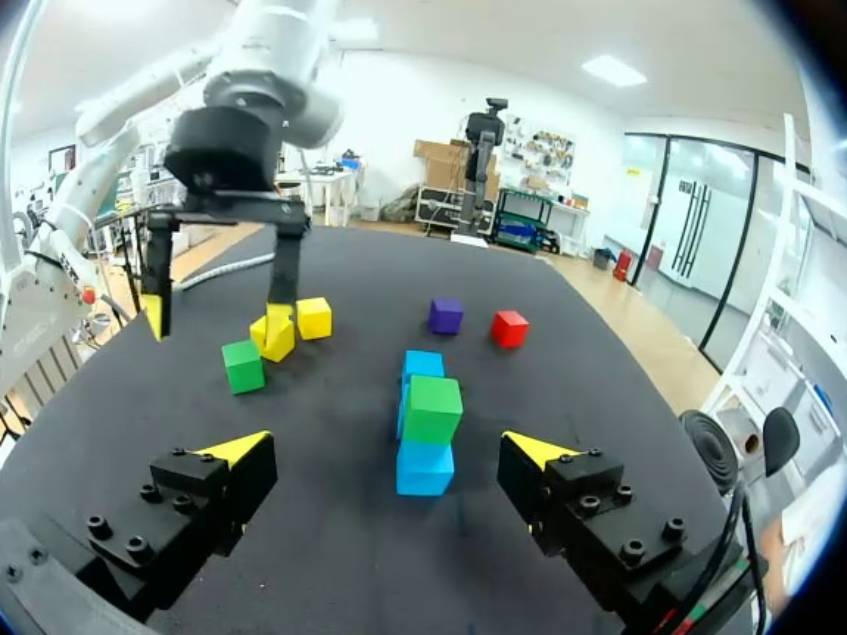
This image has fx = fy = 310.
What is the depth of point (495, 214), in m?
3.738
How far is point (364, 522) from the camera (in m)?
0.157
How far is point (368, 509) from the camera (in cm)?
16.5
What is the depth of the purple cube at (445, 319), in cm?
34.4
